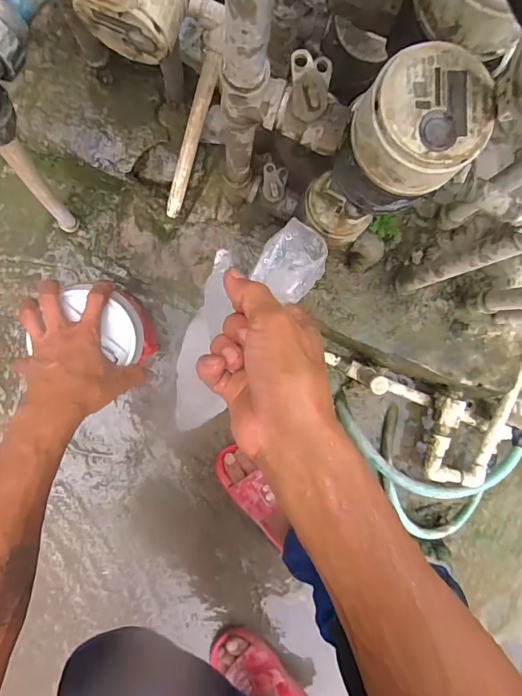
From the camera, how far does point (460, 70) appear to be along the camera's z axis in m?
0.260

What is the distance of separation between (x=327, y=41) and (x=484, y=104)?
13.30 inches

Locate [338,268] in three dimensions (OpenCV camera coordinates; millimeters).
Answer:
(117, -120, 640)

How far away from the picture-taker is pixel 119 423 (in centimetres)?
67.4

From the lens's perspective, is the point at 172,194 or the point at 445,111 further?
the point at 172,194

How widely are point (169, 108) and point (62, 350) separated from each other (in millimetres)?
410

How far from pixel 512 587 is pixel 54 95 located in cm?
129.2

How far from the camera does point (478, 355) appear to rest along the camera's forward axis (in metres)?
0.658

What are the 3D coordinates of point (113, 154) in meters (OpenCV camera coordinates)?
(-0.210, -0.274, 0.599)

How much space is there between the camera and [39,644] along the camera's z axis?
27.56 inches

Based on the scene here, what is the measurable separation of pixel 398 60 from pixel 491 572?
3.483 feet

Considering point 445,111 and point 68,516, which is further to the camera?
point 68,516

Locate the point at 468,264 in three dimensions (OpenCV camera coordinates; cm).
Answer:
(22.5, -9.0, 45.7)

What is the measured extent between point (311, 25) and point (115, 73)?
0.903 ft

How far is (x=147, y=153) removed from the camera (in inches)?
24.45

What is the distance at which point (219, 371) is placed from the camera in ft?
0.927

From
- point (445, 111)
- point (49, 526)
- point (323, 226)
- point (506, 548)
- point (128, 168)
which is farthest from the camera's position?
point (506, 548)

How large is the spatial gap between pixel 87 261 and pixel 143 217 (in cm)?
11.1

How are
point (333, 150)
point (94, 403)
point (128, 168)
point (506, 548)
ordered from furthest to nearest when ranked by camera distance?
point (506, 548)
point (128, 168)
point (94, 403)
point (333, 150)

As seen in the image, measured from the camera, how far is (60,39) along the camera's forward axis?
1.889 feet

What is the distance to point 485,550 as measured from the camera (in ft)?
3.082

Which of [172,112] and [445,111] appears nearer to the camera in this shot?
[445,111]

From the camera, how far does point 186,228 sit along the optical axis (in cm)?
61.3
